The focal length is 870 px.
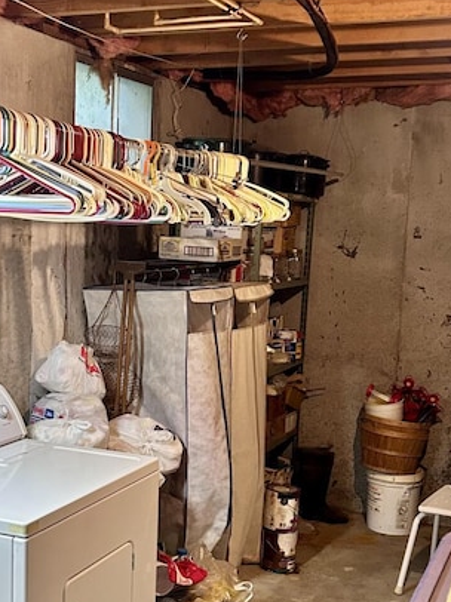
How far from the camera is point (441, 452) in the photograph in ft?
17.5

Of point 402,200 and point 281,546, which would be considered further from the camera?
point 402,200

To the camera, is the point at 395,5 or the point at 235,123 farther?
the point at 235,123

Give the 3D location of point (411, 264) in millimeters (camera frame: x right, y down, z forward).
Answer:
(1124, -212, 5380)

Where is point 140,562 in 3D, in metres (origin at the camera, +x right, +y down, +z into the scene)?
(-0.28, 0.85, 2.75)

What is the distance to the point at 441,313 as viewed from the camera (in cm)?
533

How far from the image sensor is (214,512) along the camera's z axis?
389cm

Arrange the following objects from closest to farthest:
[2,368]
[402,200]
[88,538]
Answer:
[88,538]
[2,368]
[402,200]

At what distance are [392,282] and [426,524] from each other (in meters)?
1.49

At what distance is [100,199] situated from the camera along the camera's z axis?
2.46m

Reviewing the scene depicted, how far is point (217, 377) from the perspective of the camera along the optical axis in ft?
13.0

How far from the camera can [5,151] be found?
2.37 m

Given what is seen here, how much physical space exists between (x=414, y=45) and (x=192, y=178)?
5.07 feet

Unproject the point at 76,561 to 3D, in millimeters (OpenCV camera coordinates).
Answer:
(-416, 727, 2374)

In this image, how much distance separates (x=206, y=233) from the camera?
4.28 metres

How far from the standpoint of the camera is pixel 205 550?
378 cm

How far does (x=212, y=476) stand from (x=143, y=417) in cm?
42

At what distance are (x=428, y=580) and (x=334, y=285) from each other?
4151 mm

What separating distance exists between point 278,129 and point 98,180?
3180mm

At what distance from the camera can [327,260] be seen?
556 centimetres

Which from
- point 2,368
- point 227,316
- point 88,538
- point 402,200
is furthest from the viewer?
point 402,200

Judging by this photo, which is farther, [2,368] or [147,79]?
[147,79]

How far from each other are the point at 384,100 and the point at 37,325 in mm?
2756
